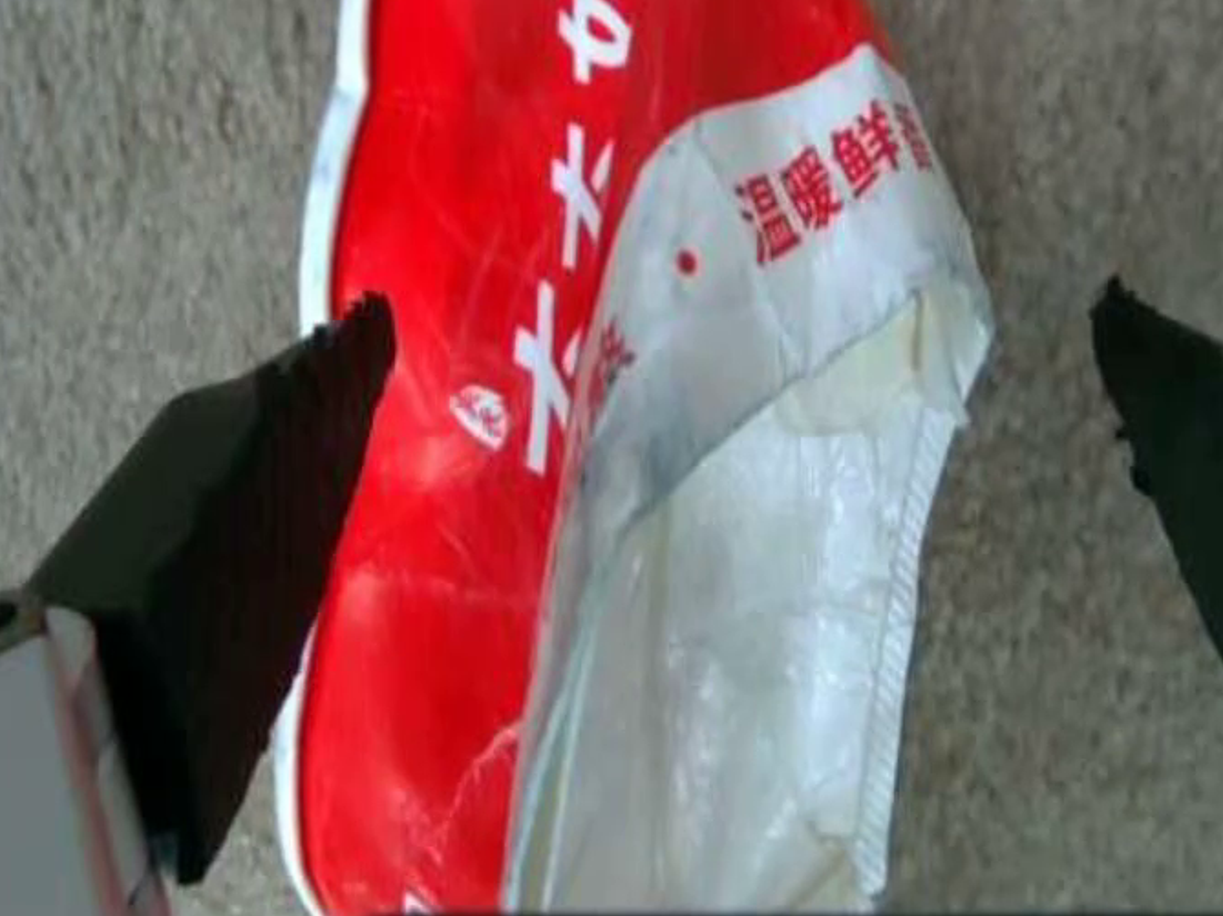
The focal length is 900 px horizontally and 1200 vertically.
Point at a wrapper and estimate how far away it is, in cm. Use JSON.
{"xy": [616, 410], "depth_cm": 7.9}
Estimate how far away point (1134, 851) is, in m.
0.134
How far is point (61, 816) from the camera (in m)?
0.060
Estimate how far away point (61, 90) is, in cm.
18.0
